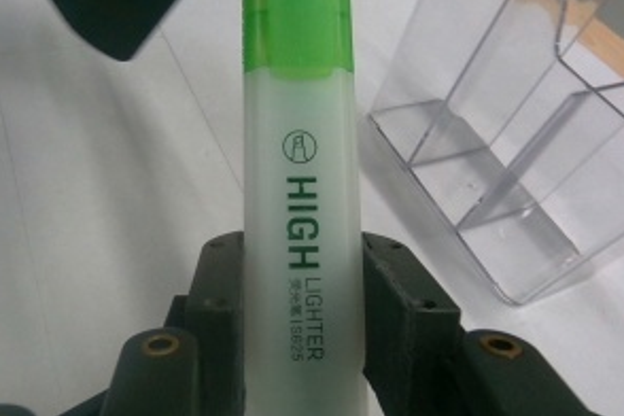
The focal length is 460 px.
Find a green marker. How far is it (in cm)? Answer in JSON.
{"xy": [306, 408], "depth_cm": 7.8}
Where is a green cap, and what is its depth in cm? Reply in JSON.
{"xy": [296, 22], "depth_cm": 8.6}
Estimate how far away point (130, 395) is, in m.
0.058
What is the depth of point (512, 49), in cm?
16.5
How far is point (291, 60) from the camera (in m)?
0.085
